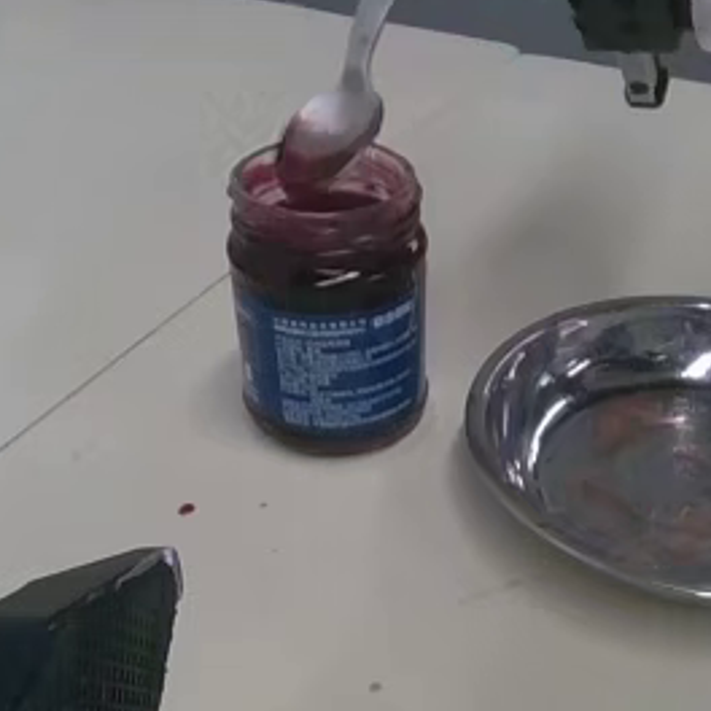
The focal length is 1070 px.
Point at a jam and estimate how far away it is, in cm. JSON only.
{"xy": [329, 262], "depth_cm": 28.1}
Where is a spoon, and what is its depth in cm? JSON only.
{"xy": [335, 127], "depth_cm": 28.4}
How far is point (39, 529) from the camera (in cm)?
29.8
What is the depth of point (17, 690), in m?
0.069
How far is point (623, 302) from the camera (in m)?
0.344
